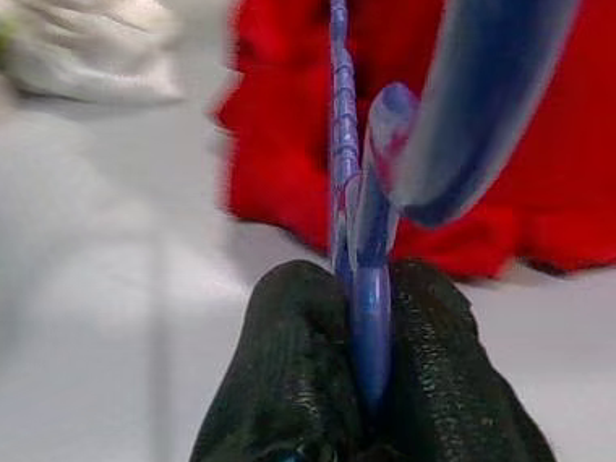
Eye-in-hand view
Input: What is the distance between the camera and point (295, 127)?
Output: Approx. 28.4 cm.
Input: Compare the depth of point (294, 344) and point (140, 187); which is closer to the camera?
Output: Point (294, 344).
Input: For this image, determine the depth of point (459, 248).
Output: Approx. 28.3 cm.
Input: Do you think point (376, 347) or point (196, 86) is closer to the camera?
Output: Point (376, 347).
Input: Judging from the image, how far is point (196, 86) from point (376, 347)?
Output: Approx. 36.7 cm.
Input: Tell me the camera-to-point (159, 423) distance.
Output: Approx. 23.7 cm.
